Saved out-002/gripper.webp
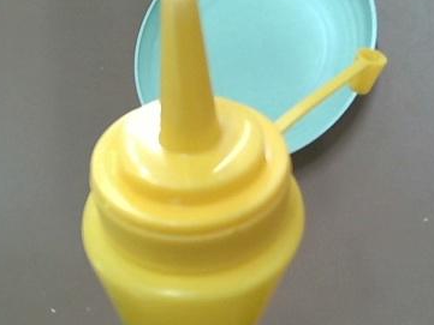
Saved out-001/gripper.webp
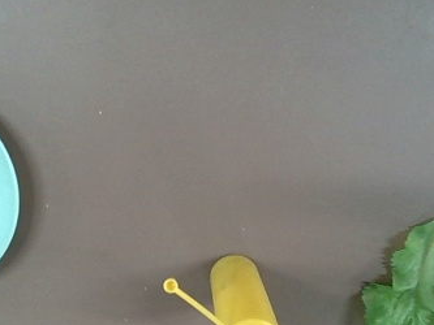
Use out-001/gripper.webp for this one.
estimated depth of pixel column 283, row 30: 45.8 cm
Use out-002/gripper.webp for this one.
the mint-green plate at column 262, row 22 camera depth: 38.1 cm
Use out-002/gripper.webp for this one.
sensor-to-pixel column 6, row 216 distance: 45.7 cm
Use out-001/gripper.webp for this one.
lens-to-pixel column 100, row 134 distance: 46.2 cm
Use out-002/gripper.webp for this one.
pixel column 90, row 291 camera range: 40.2 cm
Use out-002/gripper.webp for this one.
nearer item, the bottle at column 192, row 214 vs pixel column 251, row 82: the bottle at column 192, row 214
